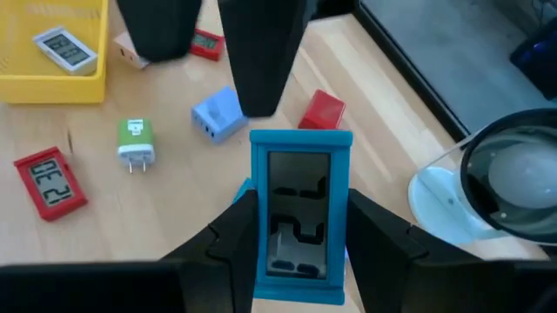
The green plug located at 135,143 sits 0.273 m from the camera.
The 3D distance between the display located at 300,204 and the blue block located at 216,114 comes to 0.240 m.
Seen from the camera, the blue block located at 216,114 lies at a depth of 0.319 m.
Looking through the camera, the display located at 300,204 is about 0.100 m away.
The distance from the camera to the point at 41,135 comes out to 0.285 m.
